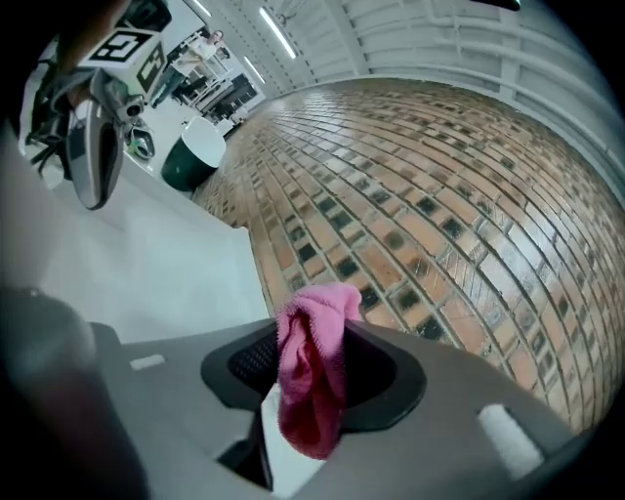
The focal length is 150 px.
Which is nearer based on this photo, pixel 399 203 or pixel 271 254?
pixel 399 203

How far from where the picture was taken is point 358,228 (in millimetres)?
349

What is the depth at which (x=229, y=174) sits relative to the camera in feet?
3.430

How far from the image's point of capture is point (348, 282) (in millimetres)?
307

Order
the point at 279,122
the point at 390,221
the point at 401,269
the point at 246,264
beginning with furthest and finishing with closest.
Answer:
1. the point at 279,122
2. the point at 246,264
3. the point at 390,221
4. the point at 401,269

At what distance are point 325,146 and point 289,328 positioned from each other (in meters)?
0.697

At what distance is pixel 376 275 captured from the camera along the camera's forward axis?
0.941 feet

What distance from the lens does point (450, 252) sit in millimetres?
234

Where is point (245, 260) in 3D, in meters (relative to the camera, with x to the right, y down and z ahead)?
(-0.223, 0.042, 0.452)

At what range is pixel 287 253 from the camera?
415 millimetres

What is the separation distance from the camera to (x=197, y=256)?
0.342 m

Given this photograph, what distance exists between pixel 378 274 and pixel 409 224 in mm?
137

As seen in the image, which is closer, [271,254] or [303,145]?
[271,254]

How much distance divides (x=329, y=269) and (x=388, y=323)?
0.555ft

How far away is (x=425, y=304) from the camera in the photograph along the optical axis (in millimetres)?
224

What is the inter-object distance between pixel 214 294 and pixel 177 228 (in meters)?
0.209

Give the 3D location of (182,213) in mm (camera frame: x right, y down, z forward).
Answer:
(-381, -98, 337)

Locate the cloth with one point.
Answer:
(311, 392)
